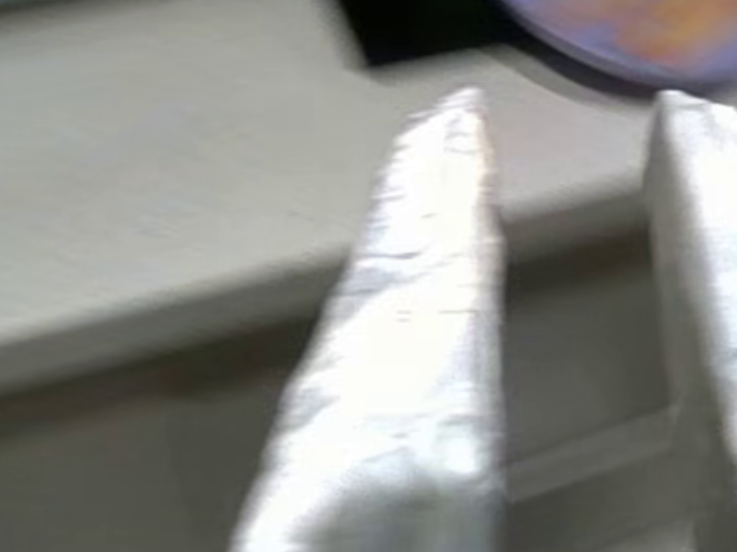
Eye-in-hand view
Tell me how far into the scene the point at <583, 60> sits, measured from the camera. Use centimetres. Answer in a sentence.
From where the picture was taken, the point at <583, 60> is about 52.8 centimeters away.
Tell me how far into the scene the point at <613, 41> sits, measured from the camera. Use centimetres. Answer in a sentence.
From where the picture was taken, the point at <613, 41> is about 53.9 centimeters away.
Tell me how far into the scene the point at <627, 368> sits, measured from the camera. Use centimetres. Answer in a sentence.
From where the picture was taken, the point at <627, 368> is about 65.0 centimeters away.
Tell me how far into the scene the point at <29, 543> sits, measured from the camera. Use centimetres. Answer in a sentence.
From where the picture was taken, the point at <29, 543> is about 59.6 centimeters away.
